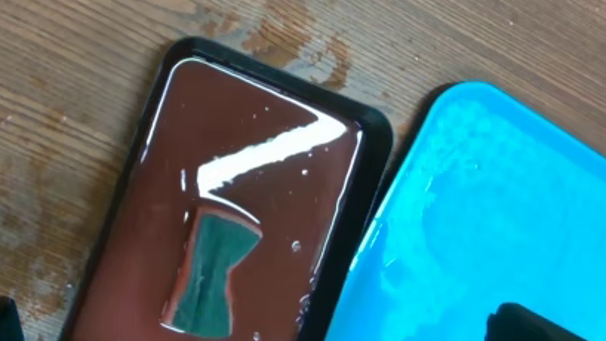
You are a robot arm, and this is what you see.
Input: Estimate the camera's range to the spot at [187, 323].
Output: 37.8 centimetres
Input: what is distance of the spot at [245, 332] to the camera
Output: 39.2 centimetres
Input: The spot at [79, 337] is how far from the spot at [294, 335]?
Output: 17.0 centimetres
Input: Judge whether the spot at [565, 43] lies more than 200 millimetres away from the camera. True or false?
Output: True
